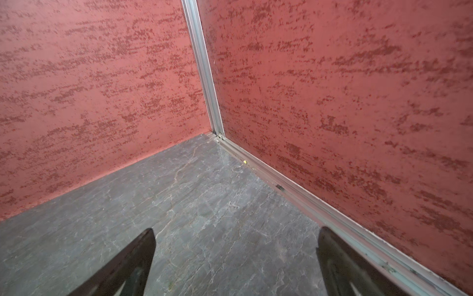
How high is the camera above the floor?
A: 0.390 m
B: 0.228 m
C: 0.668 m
B
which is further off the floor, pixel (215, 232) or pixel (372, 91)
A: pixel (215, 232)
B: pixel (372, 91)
B
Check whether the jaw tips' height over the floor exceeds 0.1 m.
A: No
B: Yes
B
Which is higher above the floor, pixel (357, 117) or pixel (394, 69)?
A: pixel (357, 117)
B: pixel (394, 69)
B
